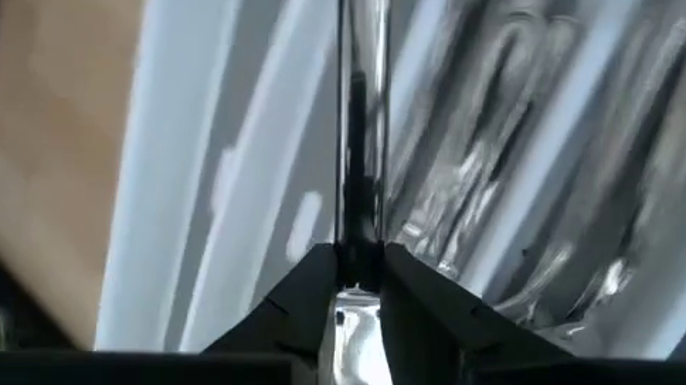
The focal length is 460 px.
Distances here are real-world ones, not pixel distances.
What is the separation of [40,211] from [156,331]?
155 mm

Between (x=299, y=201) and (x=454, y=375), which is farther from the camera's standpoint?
(x=299, y=201)

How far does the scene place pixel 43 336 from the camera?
0.369 meters

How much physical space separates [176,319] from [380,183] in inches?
9.94

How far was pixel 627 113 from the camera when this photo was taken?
6.51 inches

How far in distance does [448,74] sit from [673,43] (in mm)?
74

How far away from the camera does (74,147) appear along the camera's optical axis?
0.328 metres

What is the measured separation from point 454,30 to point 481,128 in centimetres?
4.1

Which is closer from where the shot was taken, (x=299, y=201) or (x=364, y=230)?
(x=364, y=230)

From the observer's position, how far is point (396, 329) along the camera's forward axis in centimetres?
9.1

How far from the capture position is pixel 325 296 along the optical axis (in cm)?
7.9

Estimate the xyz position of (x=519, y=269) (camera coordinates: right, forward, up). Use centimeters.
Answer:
(6.8, 18.4, -3.0)

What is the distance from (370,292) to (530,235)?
0.100 metres

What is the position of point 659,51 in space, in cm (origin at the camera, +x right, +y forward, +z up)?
(10.4, 15.9, 4.7)

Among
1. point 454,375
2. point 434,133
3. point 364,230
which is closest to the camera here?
point 454,375

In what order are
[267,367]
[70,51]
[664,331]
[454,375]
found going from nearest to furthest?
[267,367] → [454,375] → [664,331] → [70,51]

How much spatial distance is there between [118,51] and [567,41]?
0.261 m

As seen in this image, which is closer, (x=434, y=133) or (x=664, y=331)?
(x=664, y=331)

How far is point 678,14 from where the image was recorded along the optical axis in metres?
0.156

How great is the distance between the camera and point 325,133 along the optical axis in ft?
0.766

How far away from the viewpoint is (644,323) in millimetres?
167

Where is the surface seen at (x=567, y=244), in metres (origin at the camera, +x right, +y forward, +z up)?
(0.083, 0.179, -0.019)

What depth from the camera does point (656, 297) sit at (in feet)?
0.544
